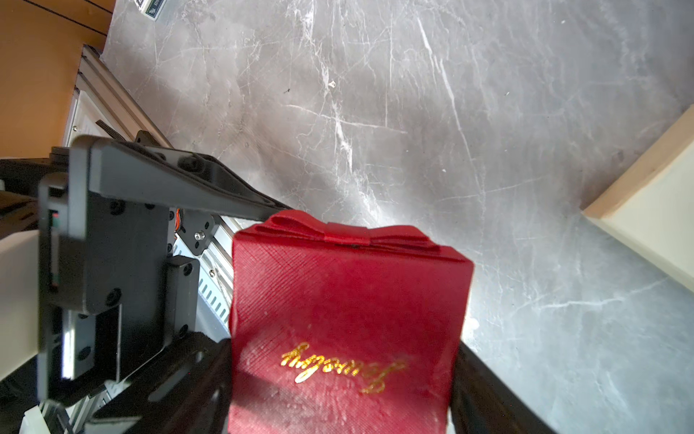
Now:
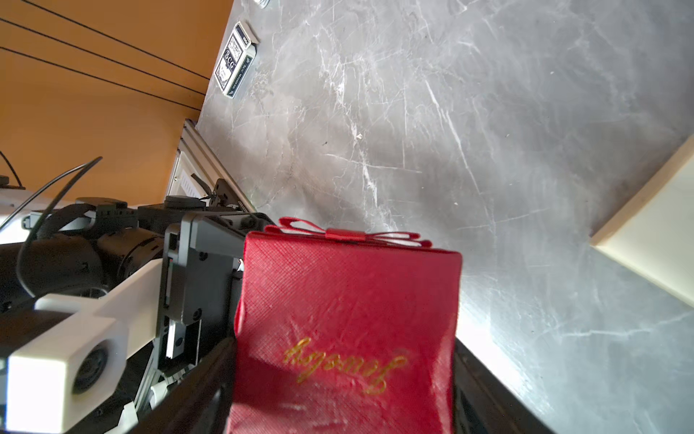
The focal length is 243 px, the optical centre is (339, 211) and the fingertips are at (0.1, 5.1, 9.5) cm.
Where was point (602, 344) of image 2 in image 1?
[577, 314]
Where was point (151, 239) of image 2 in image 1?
[21, 204]
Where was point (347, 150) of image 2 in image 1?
[316, 101]
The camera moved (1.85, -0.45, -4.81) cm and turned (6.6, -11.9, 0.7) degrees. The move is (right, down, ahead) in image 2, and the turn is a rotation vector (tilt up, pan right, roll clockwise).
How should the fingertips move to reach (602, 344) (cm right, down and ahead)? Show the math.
Match in image 1: (577, 314)
Lens distortion: small
Corrected for the turn = (577, 314) rotated by (-6.6, 11.9, -0.7) degrees = (731, 383)
Shift in x = 731 - 602 = 129 px
Pixels from centre = 731 - 339 = 392 px
Depth = (focal length × move right - pixels from centre × move ahead) / shift = (243 × 1.85 - 392 × (-4.81)) / 129 = (449.55 - (-1885.52)) / 129 = 2335.07 / 129 = 18.1 cm
Right of the camera ≈ 19.6 cm
Down from the camera ≈ 9.3 cm
Offset = (right, down, depth) - fingertips = (19.6, 9.3, 18.1) - (0.1, 5.1, 9.5) = (19.5, 4.2, 8.6) cm
Between the fingers? no
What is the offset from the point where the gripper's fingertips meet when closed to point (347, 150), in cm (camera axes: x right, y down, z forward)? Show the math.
Match in image 1: (316, 101)
Lens distortion: small
Corrected for the turn = (316, 101) rotated by (-6.6, 11.9, -0.7) degrees = (365, 133)
Shift in x = 365 - 347 = 18 px
Pixels from centre = 365 - 339 = 26 px
Depth = (focal length × move right - pixels from centre × move ahead) / shift = (243 × 1.85 - 26 × (-4.81)) / 18 = (449.55 - (-125.06)) / 18 = 574.61 / 18 = 31.9 cm
Right of the camera ≈ 1.0 cm
Down from the camera ≈ -7.5 cm
Offset = (right, down, depth) - fingertips = (1.0, -7.5, 31.9) - (0.1, 5.1, 9.5) = (0.9, -12.6, 22.4) cm
Between the fingers? no
